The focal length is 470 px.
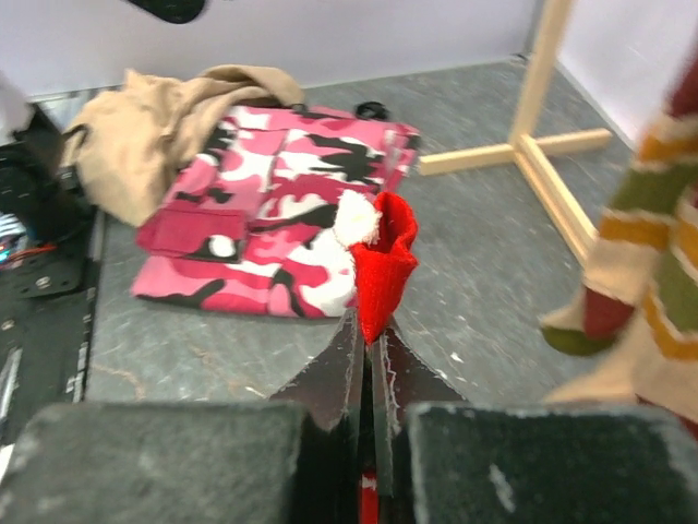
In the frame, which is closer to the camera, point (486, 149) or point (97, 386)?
point (97, 386)

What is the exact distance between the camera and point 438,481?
31mm

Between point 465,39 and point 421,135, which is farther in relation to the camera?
point 465,39

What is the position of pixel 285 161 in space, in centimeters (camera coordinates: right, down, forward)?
(-7.7, -12.3, 58.2)

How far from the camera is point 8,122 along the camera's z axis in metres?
0.45

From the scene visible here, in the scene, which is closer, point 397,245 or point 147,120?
point 397,245

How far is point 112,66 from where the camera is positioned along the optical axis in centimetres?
75.3

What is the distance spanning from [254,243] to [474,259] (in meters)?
0.25

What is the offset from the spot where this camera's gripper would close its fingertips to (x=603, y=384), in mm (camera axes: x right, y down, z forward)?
(151, 59, 132)

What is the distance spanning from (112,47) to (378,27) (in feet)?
1.37

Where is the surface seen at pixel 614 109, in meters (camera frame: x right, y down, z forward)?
(0.405, -0.232, 0.692)

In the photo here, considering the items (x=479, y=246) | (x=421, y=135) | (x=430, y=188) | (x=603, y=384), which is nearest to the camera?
(x=603, y=384)

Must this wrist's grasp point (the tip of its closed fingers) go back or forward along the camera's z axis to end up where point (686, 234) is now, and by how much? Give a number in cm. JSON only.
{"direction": "forward", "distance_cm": 3.9}

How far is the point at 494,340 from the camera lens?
1.531 ft

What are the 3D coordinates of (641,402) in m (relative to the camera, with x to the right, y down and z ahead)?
(0.168, 0.081, 0.260)

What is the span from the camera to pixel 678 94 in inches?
6.78

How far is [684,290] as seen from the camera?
0.20m

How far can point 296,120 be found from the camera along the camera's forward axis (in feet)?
2.04

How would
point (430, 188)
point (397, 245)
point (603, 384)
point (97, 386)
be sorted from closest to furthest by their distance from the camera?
point (397, 245), point (603, 384), point (97, 386), point (430, 188)

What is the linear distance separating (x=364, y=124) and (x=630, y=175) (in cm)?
43.9

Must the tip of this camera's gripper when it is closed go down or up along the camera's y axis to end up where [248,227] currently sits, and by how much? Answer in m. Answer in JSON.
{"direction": "up", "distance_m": 0.055}

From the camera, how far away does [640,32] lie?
2.045 feet

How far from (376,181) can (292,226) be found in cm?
13.0

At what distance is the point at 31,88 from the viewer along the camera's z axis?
29.70 inches

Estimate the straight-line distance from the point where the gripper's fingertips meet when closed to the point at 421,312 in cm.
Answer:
34.9

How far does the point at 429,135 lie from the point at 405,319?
1.010ft

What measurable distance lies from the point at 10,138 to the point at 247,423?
531 mm
